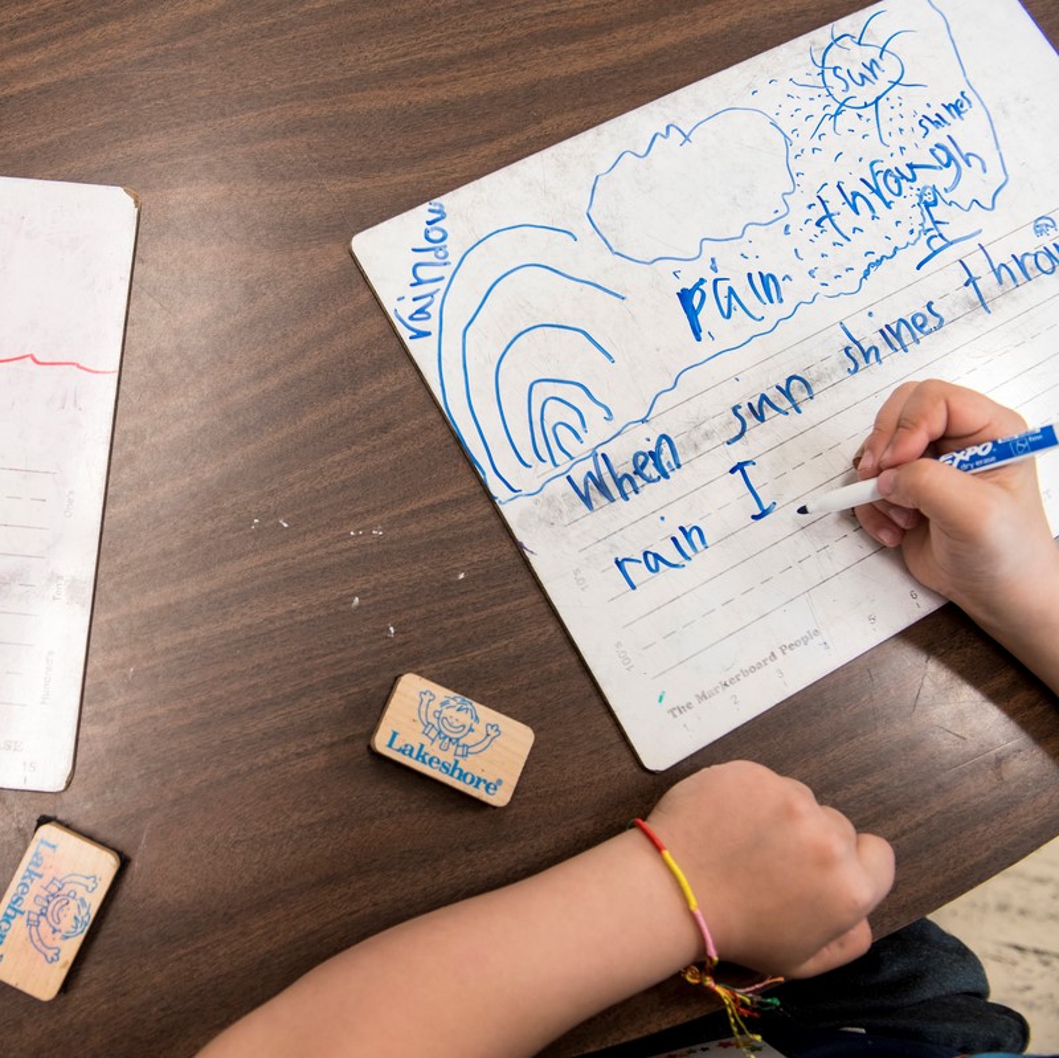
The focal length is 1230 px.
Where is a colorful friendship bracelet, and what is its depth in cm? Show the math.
Position in the image: (706, 973)
Endpoints: (642, 820), (759, 1042)
Size in pixels = √((759 - 642)² + (1042 - 820)²) = 251 px
Physical size ≈ 8.4 cm
Depth = focal length · physical size / size in pixels = 1230 · 8.4 / 251 = 41.2 cm
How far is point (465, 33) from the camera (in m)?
0.47
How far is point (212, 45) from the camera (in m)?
0.46
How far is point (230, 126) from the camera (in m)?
0.45
